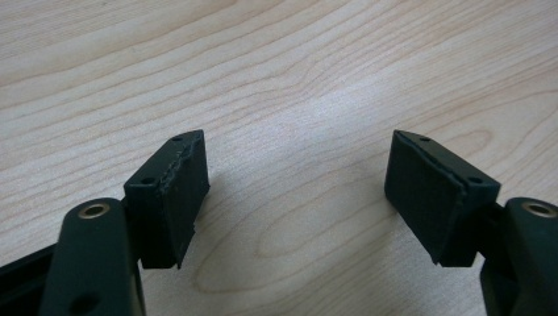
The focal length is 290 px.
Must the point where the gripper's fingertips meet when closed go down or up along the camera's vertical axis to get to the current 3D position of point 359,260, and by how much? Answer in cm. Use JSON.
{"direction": "down", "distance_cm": 3.9}

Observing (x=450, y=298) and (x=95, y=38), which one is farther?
(x=95, y=38)

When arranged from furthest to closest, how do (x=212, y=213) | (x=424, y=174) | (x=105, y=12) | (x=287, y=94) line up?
(x=105, y=12) → (x=287, y=94) → (x=212, y=213) → (x=424, y=174)

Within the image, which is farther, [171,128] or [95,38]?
[95,38]

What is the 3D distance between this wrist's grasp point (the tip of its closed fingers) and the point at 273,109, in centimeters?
2.2

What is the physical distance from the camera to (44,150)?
0.363 ft

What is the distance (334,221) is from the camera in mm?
101

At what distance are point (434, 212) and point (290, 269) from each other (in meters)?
0.05

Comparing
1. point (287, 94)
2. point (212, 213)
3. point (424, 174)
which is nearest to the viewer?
point (424, 174)

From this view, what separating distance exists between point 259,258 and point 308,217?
0.02 metres

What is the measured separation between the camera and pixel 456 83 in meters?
0.13

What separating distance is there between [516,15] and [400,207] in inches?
5.42

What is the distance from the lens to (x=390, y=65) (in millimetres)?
132

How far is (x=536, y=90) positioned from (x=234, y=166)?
13.8 cm

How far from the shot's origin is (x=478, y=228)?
6.7 centimetres

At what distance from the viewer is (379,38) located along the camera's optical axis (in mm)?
139

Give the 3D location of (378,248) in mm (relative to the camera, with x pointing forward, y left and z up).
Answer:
(97, -34, -31)

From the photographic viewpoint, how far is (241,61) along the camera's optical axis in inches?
5.20

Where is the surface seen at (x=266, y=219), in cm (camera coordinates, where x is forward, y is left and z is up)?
(10.1, 0.4, -2.1)

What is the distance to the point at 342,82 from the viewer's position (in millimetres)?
127

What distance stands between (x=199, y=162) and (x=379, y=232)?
0.07m

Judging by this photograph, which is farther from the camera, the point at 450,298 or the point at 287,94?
the point at 287,94

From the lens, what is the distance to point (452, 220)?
6.7 centimetres

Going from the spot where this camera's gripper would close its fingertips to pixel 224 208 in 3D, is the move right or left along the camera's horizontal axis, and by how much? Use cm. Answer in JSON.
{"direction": "left", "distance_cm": 2.4}

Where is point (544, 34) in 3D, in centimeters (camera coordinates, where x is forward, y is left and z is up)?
(14.2, -13.3, 6.2)

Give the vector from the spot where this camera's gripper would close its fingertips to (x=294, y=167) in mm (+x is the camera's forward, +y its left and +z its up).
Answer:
(2, -1, -8)

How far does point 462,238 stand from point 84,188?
0.12 metres
